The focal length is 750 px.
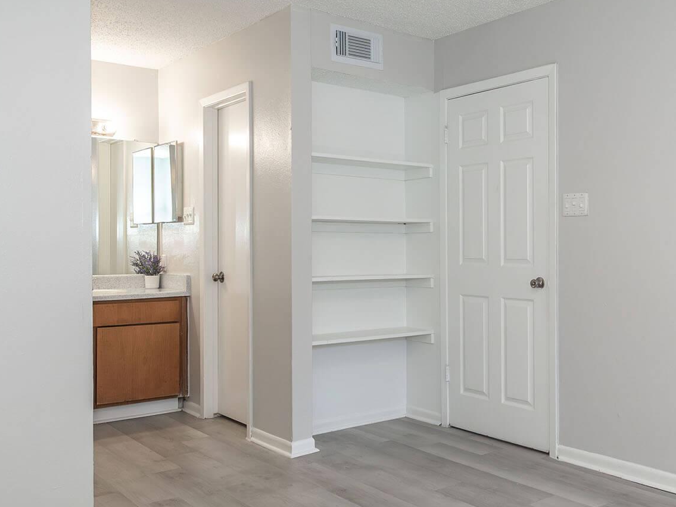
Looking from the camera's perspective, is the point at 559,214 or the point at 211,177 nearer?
the point at 559,214

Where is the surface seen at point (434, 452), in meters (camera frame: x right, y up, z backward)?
(0.56, -1.13, -4.22)

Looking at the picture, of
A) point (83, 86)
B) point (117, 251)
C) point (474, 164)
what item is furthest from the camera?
point (117, 251)

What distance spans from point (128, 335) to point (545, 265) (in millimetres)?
2876

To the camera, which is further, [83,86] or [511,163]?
[511,163]

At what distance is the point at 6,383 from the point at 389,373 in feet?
8.76

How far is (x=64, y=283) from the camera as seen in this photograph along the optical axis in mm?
2992

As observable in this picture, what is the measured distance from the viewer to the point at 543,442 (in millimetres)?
4094

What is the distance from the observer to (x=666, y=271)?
3384 mm

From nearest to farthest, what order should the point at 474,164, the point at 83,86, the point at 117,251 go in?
1. the point at 83,86
2. the point at 474,164
3. the point at 117,251

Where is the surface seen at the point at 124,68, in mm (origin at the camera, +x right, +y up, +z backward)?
(-1532, 1362, -5800)

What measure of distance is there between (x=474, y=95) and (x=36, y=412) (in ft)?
9.71

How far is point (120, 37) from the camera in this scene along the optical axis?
501cm

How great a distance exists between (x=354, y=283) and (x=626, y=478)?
2125 mm

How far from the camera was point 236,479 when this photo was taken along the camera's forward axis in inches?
153

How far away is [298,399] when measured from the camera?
14.0 feet

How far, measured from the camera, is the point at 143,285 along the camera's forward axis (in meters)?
5.83

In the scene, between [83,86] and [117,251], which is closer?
[83,86]

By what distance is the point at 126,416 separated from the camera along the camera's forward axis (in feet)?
17.9

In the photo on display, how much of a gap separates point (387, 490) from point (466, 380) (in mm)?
1234

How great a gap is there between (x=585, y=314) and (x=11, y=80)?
2790 mm

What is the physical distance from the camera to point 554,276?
3978 mm

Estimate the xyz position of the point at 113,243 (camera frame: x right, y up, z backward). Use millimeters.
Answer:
(-1612, 71, -5814)
